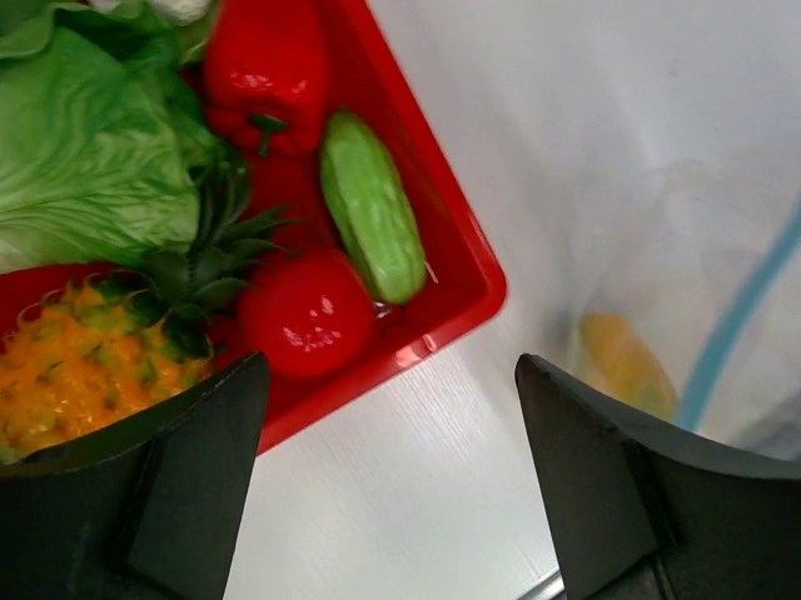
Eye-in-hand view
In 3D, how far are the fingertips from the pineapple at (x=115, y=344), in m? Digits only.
0.152

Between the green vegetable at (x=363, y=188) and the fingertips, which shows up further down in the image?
the fingertips

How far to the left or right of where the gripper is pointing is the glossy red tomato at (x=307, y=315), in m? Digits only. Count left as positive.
0.049

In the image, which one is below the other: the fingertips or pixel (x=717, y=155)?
the fingertips

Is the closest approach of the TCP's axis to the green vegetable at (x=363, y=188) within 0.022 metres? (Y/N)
N

